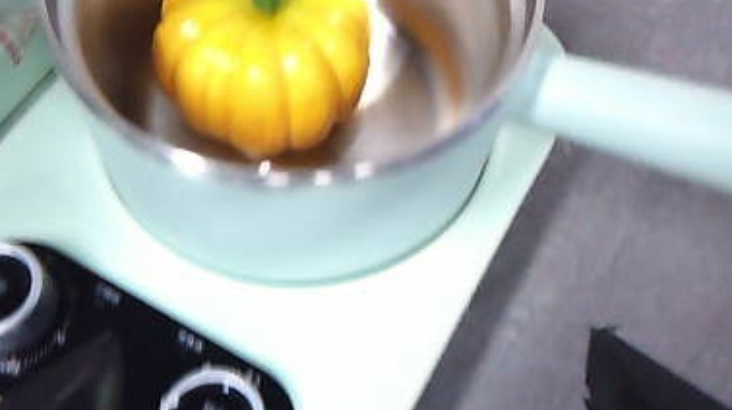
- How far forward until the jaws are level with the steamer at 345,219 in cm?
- 13.3 cm forward.
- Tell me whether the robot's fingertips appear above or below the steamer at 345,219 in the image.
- In the image, the robot's fingertips are below the steamer at 345,219.
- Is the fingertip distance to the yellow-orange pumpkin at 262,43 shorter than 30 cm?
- yes
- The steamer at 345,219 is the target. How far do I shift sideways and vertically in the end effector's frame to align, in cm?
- To center the steamer at 345,219 on the tool axis, the gripper moves 0.2 cm left and 4.1 cm down.
